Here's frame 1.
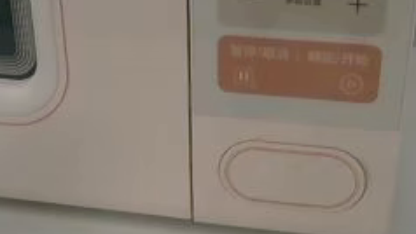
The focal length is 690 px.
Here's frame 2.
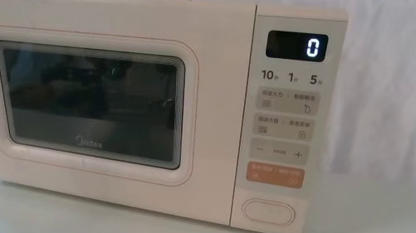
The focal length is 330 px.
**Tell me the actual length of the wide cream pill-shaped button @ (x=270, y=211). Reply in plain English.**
My estimate is 57 millimetres.

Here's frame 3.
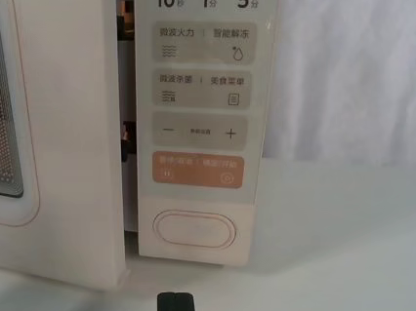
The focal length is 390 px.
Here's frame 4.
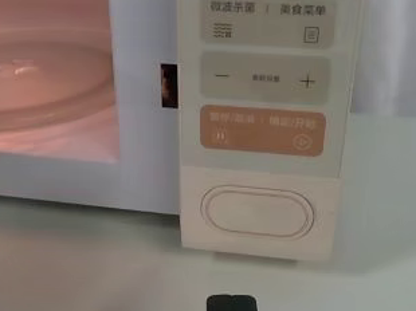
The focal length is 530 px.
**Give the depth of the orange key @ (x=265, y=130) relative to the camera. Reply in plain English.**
Maybe 249 millimetres.

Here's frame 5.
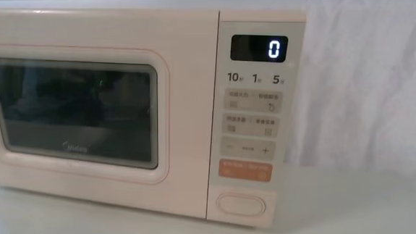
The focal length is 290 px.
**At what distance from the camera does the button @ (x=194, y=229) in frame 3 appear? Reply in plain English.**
268 millimetres from the camera.

